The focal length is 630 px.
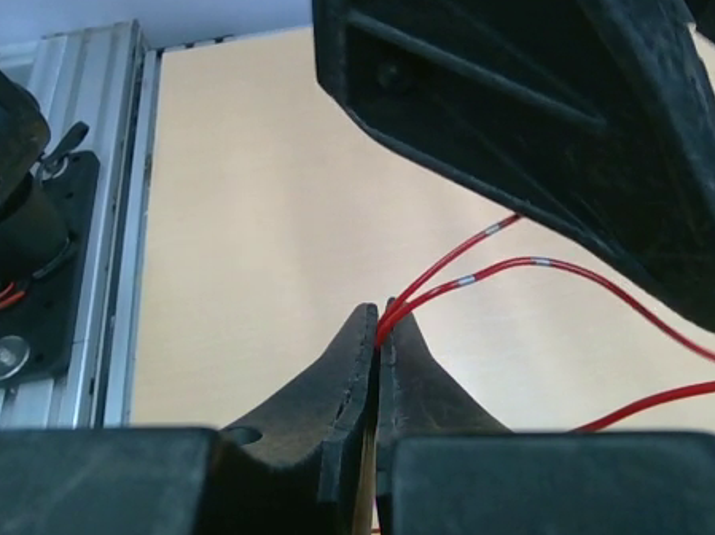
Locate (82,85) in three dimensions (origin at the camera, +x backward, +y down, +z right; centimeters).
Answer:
(-57.4, -16.4, -24.6)

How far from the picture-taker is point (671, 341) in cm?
36.1

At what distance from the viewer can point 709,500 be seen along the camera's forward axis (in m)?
0.031

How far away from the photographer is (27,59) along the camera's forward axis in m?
0.622

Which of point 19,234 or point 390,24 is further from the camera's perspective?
point 19,234

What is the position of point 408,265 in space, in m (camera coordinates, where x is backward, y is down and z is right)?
(-0.416, -0.002, 0.034)

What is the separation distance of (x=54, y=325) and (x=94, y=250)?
2.37 inches

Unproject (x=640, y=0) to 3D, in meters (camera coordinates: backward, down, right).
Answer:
(-0.073, -0.033, 0.035)

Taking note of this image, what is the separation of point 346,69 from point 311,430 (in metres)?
0.065

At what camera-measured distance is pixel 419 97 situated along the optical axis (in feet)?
0.382

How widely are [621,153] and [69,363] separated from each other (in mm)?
390

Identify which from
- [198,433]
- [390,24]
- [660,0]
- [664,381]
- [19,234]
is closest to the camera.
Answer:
[198,433]

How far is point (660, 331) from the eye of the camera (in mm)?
365

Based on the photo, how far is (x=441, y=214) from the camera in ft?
1.437

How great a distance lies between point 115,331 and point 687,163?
395 mm

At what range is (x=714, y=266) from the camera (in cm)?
8.5

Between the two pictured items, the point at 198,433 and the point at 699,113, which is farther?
the point at 699,113

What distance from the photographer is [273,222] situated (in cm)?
45.3

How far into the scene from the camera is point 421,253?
42.0 cm

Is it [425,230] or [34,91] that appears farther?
[34,91]

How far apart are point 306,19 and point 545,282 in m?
0.402

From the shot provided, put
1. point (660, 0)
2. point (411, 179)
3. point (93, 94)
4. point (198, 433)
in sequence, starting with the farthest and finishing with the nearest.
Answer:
point (93, 94)
point (411, 179)
point (660, 0)
point (198, 433)

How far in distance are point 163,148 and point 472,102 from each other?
0.445 meters
